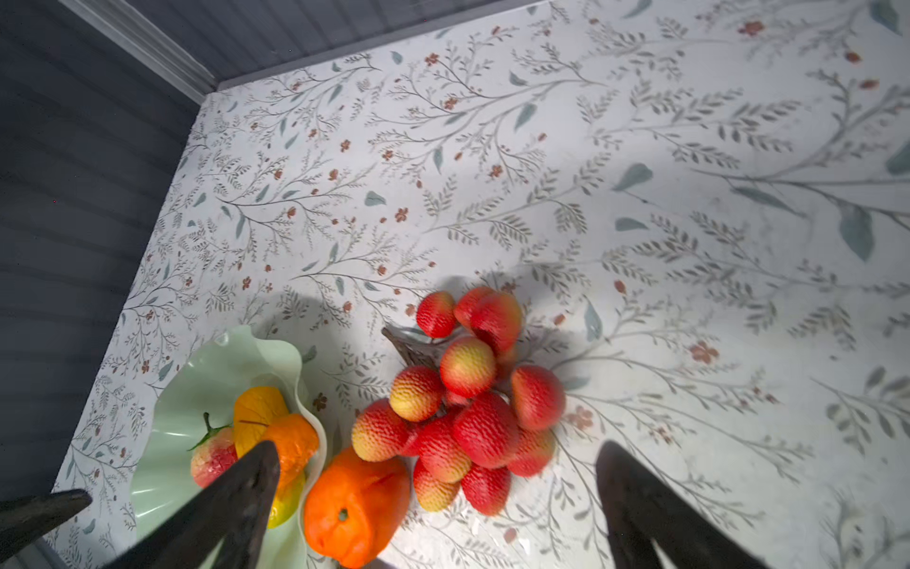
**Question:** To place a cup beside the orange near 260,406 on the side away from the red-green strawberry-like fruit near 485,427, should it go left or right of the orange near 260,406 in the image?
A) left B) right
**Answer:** A)

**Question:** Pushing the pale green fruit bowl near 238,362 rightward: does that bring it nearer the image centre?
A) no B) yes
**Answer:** B)

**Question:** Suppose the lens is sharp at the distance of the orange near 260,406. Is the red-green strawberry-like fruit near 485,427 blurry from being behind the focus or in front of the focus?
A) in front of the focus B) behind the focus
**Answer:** A)

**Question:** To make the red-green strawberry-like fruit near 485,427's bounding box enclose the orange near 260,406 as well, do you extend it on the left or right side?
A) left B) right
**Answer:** A)

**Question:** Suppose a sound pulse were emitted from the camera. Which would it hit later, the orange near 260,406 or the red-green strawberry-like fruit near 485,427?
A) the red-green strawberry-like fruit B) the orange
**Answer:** B)

